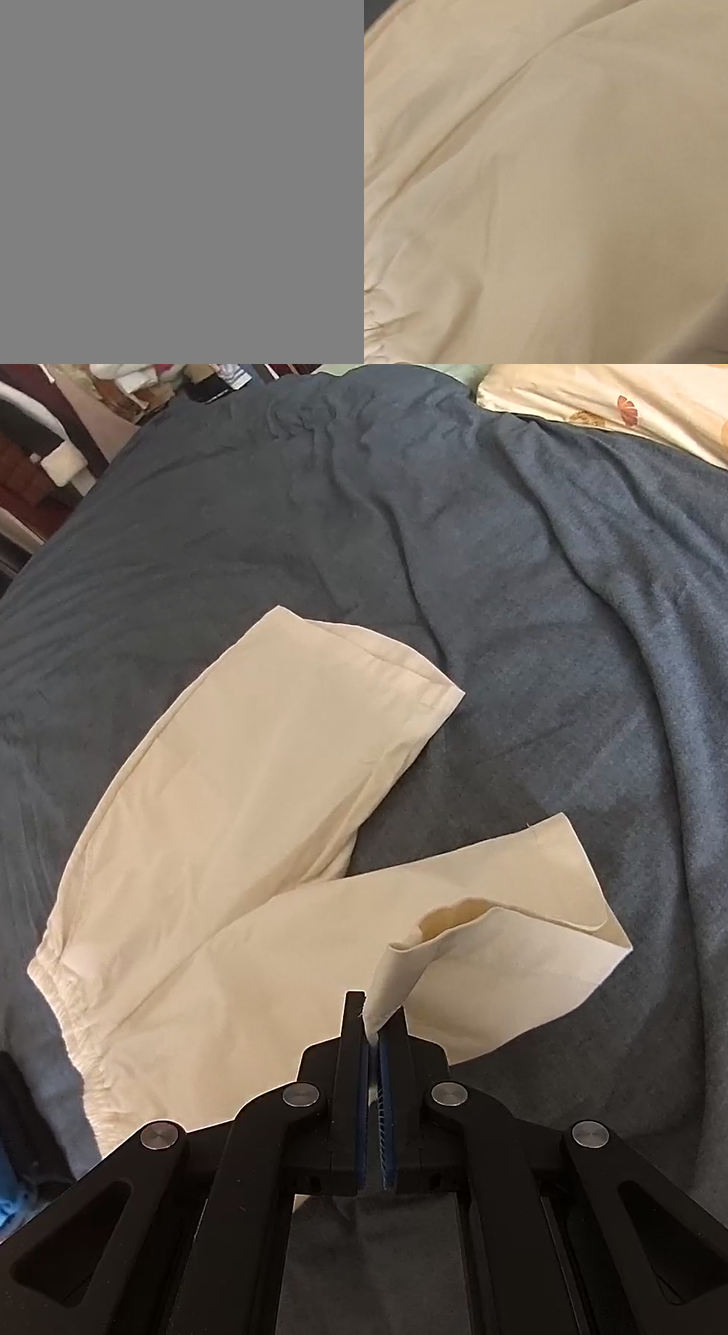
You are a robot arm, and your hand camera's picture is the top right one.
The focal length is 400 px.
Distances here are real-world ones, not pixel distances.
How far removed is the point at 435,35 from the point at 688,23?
190 millimetres

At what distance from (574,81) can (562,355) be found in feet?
0.43

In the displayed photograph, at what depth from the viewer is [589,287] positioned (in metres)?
0.14

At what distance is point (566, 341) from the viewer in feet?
0.43

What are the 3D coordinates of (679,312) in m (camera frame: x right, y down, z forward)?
(0.044, 0.042, 0.122)

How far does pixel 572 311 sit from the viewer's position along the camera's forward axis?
13.6 centimetres

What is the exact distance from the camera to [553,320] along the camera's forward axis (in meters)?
0.14

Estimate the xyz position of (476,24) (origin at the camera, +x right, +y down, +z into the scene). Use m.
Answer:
(-0.055, -0.124, 0.290)

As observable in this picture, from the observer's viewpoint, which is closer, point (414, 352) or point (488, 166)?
point (414, 352)

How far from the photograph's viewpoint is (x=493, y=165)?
7.53 inches

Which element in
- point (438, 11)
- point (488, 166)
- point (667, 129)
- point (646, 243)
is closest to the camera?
point (646, 243)

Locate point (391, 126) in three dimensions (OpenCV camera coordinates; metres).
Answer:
(-0.100, -0.040, 0.246)

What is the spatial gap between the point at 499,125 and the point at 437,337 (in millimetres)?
108

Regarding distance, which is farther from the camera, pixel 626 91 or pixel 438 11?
pixel 438 11

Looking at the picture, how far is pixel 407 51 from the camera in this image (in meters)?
0.30

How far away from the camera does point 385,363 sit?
166 millimetres

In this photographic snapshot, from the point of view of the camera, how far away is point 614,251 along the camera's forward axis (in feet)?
0.47

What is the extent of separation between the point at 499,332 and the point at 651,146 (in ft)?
0.32

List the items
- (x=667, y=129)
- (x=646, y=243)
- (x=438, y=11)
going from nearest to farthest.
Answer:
(x=646, y=243), (x=667, y=129), (x=438, y=11)

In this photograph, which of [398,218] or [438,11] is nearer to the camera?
[398,218]

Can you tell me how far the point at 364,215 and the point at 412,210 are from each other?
0.121ft

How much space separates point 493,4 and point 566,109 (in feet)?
0.53

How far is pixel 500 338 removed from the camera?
0.474 feet
